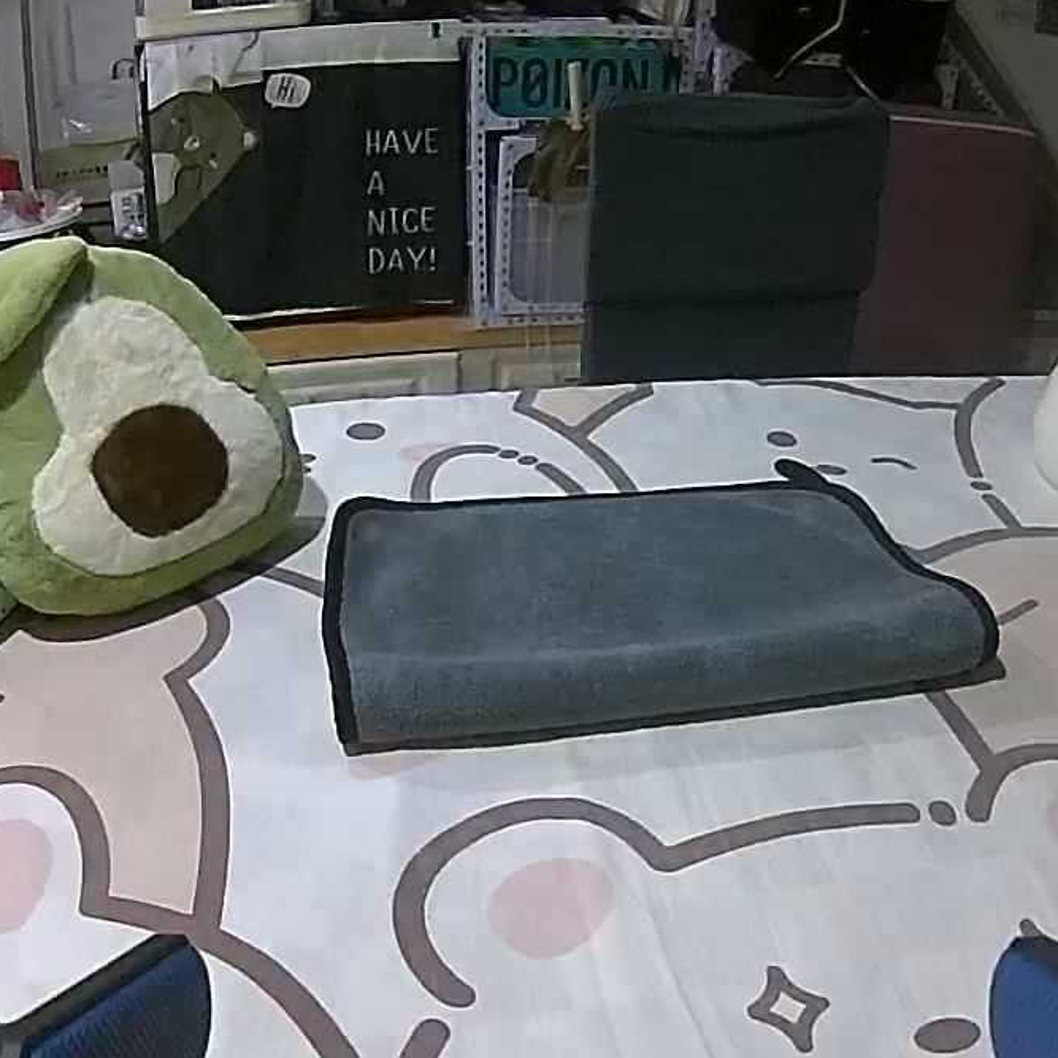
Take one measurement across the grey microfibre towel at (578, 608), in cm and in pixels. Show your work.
Physical size ≈ 30.0 cm
Endpoints: (323, 629), (949, 578)
Size in the image = sqrt((949 - 323)^2 + (629 - 578)^2) = 628 px
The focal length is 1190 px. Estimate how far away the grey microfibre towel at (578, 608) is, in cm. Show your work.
Distance = focal length * physical size / size in the image = 1190 * 30.0 / 628 = 56.8 cm
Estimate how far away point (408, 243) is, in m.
2.186
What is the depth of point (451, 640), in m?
0.526
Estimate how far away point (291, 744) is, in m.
0.486
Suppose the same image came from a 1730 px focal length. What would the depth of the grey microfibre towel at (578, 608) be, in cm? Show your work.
Distance = focal length * physical size / size in the image = 1730 * 30.0 / 628 = 82.6 cm
